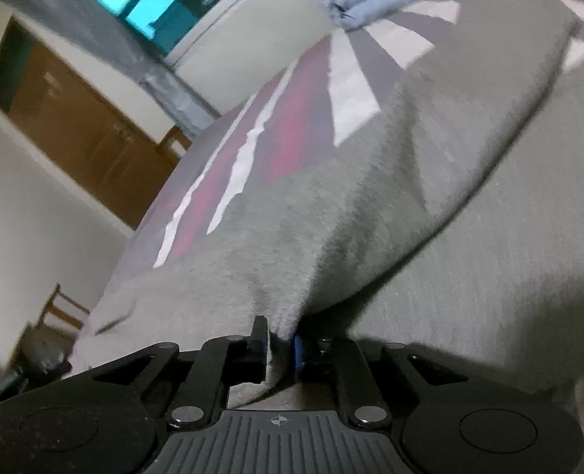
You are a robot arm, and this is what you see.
Let me know whether the point at x=331, y=108 is farther from the camera than 0.67m.
a) No
b) Yes
Answer: a
Let me know whether the point at x=184, y=91 is farther from the camera than 3m.
a) Yes
b) No
Answer: b
Let me know whether the point at x=64, y=209 is farther from the camera than 5m.
a) Yes
b) No
Answer: b
Let me know whether the point at x=88, y=82 is farther from the camera than 1m.
a) Yes
b) No
Answer: a
Let me know whether the point at x=116, y=169 is farther from the camera than 1m.
a) Yes
b) No
Answer: a
Let me know whether the point at x=478, y=369 is farther from the camera than 0.05m.
a) Yes
b) No
Answer: a
How far is the point at x=29, y=298 from me, looking through this camera?
a) 0.69m
b) 1.47m
Answer: b
